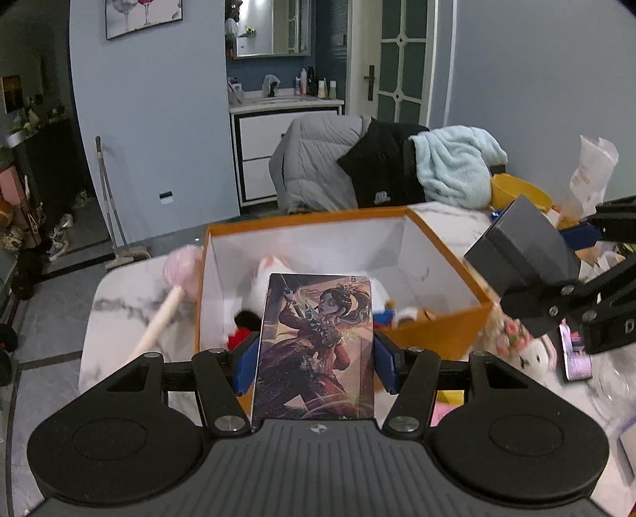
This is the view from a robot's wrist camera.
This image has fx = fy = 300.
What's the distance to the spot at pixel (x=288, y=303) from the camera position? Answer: approx. 5.7 in
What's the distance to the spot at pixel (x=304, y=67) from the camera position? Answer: approx. 77.1 in
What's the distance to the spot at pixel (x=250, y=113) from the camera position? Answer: approx. 63.7 in
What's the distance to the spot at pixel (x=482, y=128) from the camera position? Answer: approx. 37.0 in
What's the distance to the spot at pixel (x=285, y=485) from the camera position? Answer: approx. 1.7 in
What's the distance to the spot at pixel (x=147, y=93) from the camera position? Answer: approx. 48.4 in
